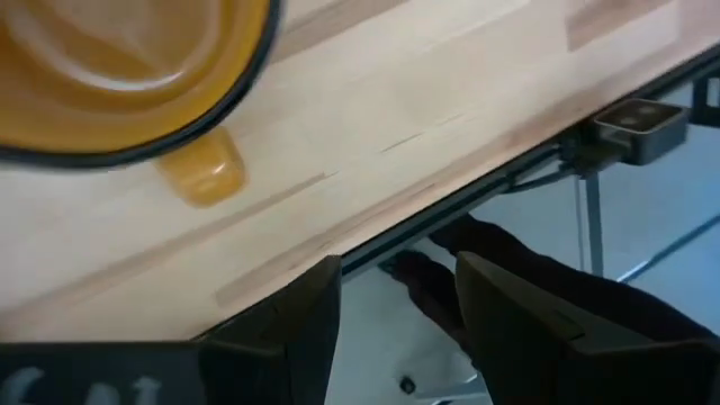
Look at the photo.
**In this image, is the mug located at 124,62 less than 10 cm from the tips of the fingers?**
no

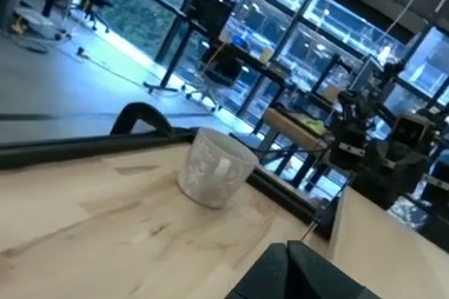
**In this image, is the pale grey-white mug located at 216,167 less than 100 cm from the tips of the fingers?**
yes

